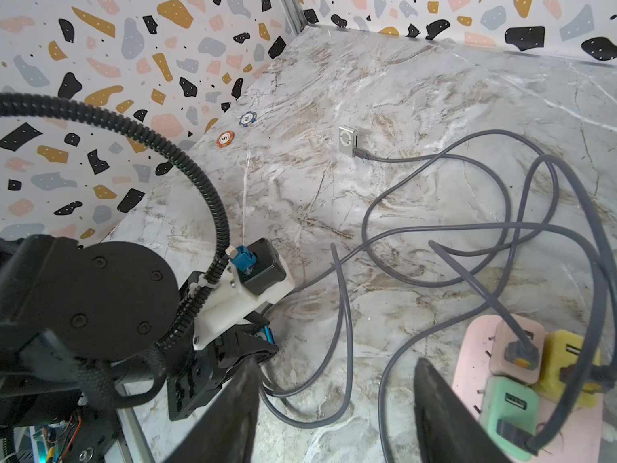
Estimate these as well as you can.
wrist camera vertical offset from the tool axis to the green charger at pixel (508, 401) down: 93 millimeters
Please report the distance between the fingertips and the pink power strip at pixel (472, 364). 192 millimeters
please estimate depth for the silver player at pixel (348, 140) 412 millimeters
If the gripper were to line up with the beige charger at pixel (502, 345), would it shift left or right? right
Left of the end effector or right of it, where's the yellow charger at pixel (563, 347)? right
need to line up on the silver player at pixel (348, 140), how much each way right: 15 millimeters and up: 3 millimeters
How much more forward travel do the fingers need to be level with the beige charger at pixel (502, 345)? 78 millimeters
